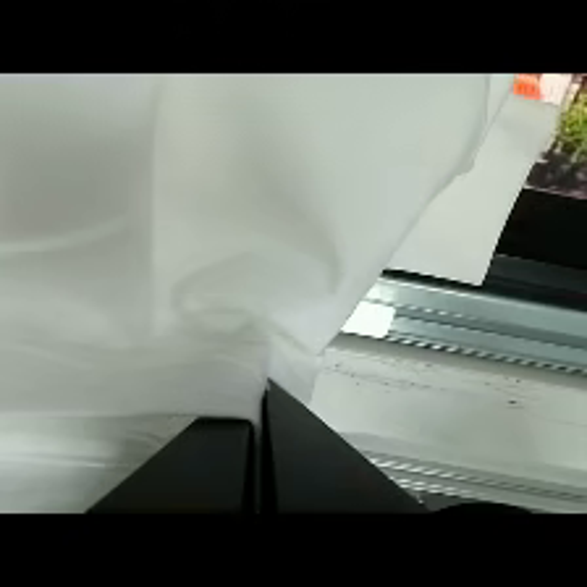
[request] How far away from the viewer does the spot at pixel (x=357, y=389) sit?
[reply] 372 mm.
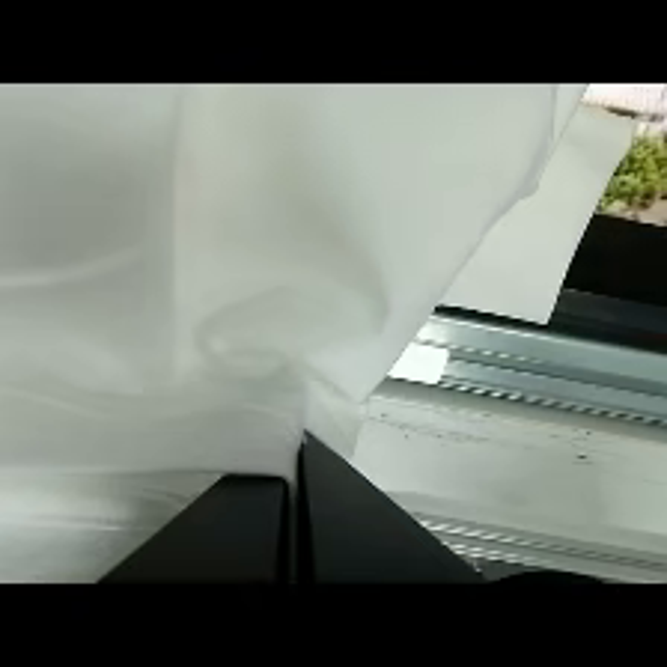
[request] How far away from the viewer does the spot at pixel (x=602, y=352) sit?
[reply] 341 mm.
